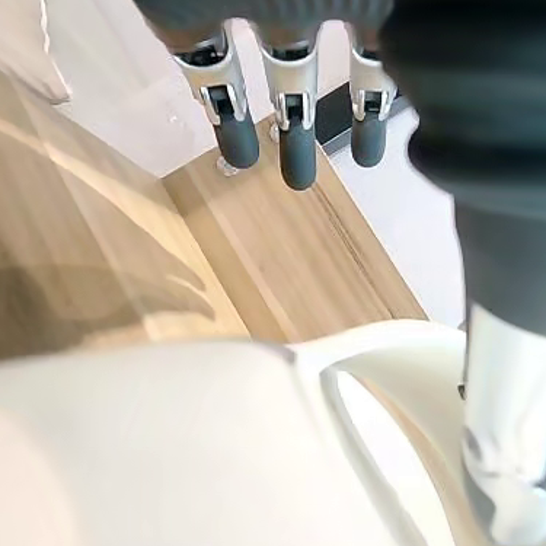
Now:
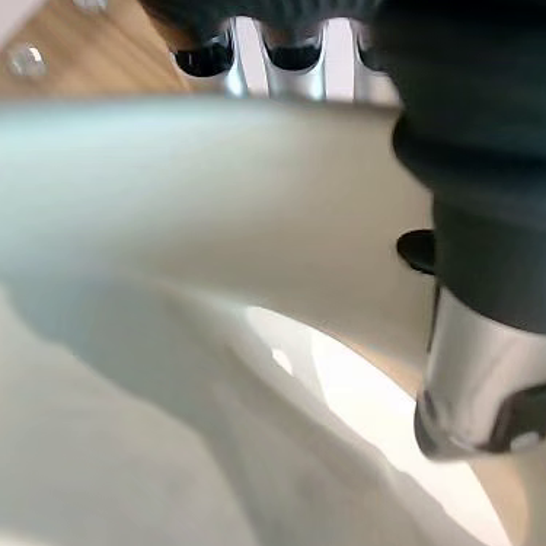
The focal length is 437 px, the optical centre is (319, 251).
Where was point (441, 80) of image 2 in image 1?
on the gripper
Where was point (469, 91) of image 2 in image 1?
on the gripper
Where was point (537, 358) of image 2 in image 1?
on the gripper
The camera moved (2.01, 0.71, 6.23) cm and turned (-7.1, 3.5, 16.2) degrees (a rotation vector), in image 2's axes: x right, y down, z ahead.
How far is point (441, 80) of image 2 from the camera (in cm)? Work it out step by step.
Same point in image 1: it moves with the camera, so can't triangulate
Estimated depth ≈ 4.9 cm
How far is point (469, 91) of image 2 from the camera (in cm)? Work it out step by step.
Same point in image 1: it moves with the camera, so can't triangulate
Estimated depth ≈ 4.7 cm
